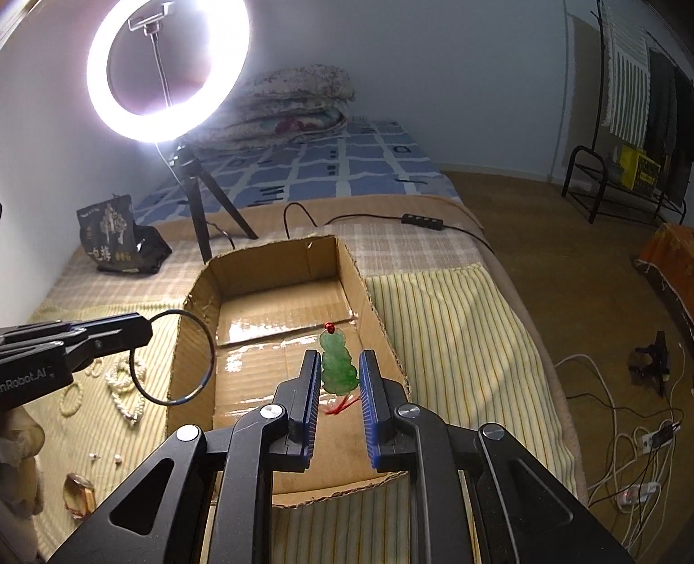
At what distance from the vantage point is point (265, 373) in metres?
0.250

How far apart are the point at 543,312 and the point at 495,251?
0.322 metres

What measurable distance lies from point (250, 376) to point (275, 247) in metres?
0.146

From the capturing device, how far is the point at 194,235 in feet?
1.563

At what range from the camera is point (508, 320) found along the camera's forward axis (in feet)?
0.885

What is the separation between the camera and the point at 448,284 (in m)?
0.322

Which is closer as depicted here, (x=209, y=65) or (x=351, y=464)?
(x=351, y=464)

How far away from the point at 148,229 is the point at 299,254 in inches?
11.44

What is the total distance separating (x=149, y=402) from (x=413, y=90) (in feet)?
5.418

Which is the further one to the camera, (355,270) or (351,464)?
(355,270)

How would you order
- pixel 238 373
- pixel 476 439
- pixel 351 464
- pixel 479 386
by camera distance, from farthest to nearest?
pixel 238 373, pixel 479 386, pixel 351 464, pixel 476 439

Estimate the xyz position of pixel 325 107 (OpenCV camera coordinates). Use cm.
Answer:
(-7.5, -65.4, 88.9)

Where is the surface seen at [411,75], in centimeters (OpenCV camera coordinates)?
(35.7, -111.1, 116.4)

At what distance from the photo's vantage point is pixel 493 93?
1.171 m

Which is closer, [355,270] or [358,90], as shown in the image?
[355,270]

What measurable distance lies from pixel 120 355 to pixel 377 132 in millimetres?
1196

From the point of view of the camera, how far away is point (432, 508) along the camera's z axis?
42 mm

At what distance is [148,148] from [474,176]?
169.8 cm

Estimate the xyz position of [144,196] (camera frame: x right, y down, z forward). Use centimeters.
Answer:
(-74.6, -32.3, 79.0)

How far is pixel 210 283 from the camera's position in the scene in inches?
11.76

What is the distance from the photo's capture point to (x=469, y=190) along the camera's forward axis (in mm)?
1329

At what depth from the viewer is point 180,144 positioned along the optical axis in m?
0.304

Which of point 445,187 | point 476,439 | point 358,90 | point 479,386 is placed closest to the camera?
point 476,439
